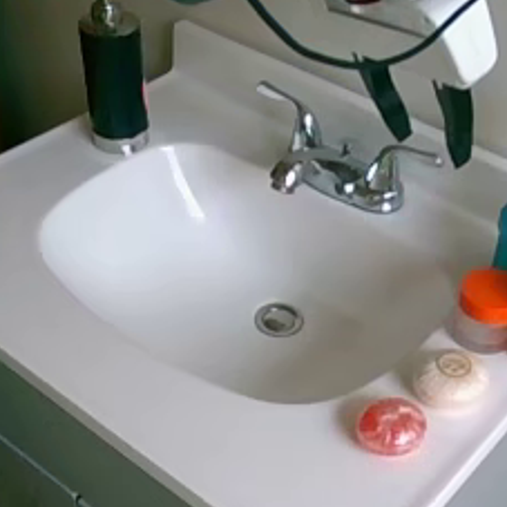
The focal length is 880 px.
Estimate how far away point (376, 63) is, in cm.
77.7
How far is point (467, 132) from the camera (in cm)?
74.6
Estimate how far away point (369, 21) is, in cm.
71.6
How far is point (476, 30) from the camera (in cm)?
64.3
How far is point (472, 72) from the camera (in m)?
0.66
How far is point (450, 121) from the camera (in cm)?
72.8
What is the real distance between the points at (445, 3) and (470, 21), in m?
0.02
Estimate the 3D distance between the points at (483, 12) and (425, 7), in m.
0.05
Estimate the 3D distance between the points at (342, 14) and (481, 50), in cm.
14.9
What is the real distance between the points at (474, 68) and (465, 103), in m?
0.07
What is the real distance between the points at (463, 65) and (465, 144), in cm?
11.0
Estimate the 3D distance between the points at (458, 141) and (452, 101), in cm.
4.3
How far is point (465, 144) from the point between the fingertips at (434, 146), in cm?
5.4
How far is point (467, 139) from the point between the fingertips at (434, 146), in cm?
5.5
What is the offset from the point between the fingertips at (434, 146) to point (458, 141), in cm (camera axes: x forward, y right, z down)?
-5.6, 1.2, 1.0
